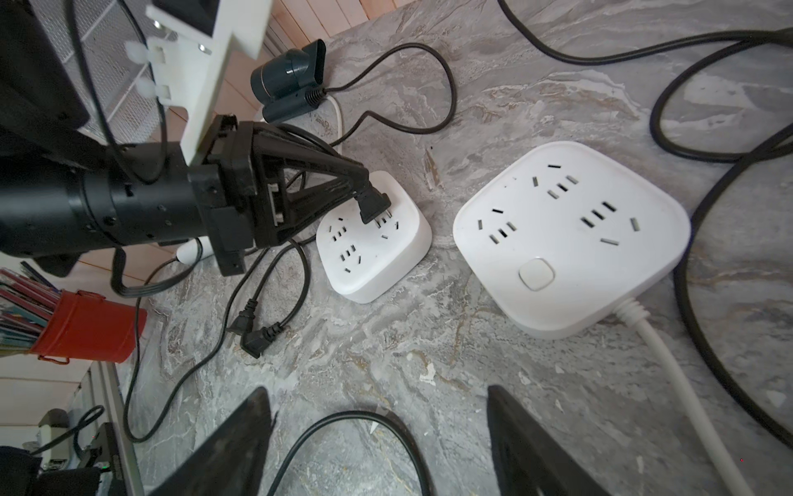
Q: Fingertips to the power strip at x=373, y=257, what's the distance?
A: About 0.141 metres from the power strip at x=373, y=257.
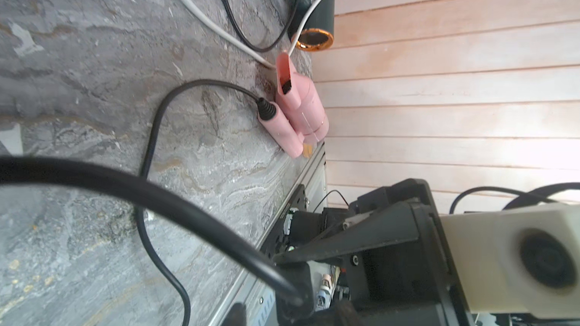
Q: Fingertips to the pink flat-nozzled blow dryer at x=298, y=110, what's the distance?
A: About 0.314 metres from the pink flat-nozzled blow dryer at x=298, y=110.
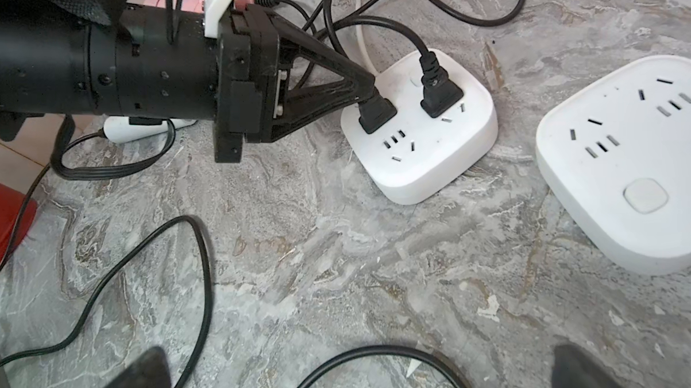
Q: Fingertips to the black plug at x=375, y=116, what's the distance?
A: About 0.199 metres from the black plug at x=375, y=116.
